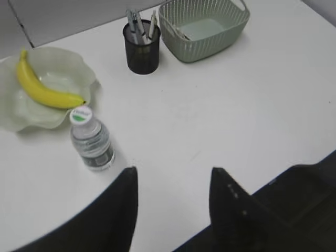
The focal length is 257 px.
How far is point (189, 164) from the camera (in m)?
0.515
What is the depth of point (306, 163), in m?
0.533
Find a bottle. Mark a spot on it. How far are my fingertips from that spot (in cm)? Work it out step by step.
Where the fingertips would meet: at (174, 192), depth ≈ 12.0 cm
Bottle: at (92, 138), depth ≈ 39.3 cm
Forward = object depth - fingertip depth = 39.3 - 12.0 = 27.3 cm
Right of the fingertips ≈ -11.8 cm
Down from the fingertips ≈ -0.1 cm
Straight-line distance = √(forward² + right² + down²) = √(27.3² + (-11.8)² + (-0.1)²) = 29.7 cm
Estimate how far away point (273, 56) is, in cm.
68.3
